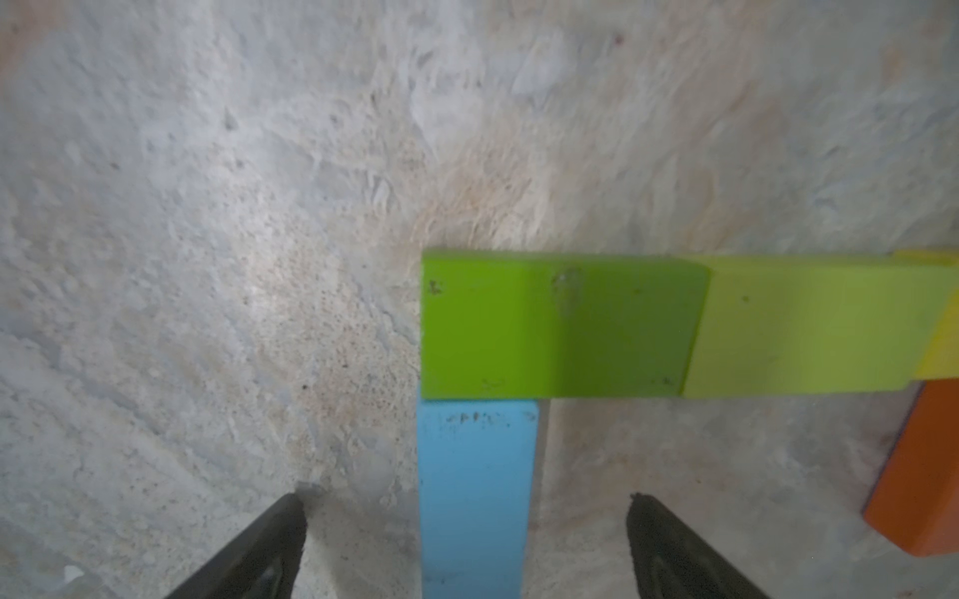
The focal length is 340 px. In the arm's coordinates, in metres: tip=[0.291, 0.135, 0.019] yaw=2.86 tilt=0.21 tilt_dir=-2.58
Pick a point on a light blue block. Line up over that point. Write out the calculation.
Light blue block: pixel (474, 497)
Spot straight below the gripper: (467, 509)
Gap right in the picture ≈ 0.000 m
Gap up in the picture ≈ 0.009 m
Picture right, in the arm's axes = (cos(yaw), sin(yaw)) = (cos(2.86), sin(2.86)) = (-0.961, 0.278)
Picture up, in the arm's axes = (-sin(yaw), cos(yaw)) = (-0.278, -0.961)
Move = gap right · picture right + gap up · picture up = 0.000 · (-0.961, 0.278) + 0.009 · (-0.278, -0.961) = (-0.003, -0.009) m
Goal = tip + move = (0.291, 0.135) + (-0.003, -0.009) = (0.288, 0.126) m
Distance to move = √((-0.003)² + (-0.009)²) = 0.009 m
Lined up before moving (within 0.02 m)? 0.009 < 0.02, so yes
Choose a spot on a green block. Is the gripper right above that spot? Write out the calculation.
Green block: pixel (555, 324)
Spot straight below the gripper: (467, 509)
Gap right in the picture ≈ 0.018 m
Gap up in the picture ≈ 0.053 m
Picture right, in the arm's axes = (cos(yaw), sin(yaw)) = (cos(2.86), sin(2.86)) = (-0.961, 0.278)
Picture up, in the arm's axes = (-sin(yaw), cos(yaw)) = (-0.278, -0.961)
Move = gap right · picture right + gap up · picture up = 0.018 · (-0.961, 0.278) + 0.053 · (-0.278, -0.961) = (-0.032, -0.046) m
Goal = tip + move = (0.291, 0.135) + (-0.032, -0.046) = (0.259, 0.089) m
Distance to move = √((-0.032)² + (-0.046)²) = 0.056 m
Lined up (within 0.02 m)? 0.056 ≥ 0.02, so no
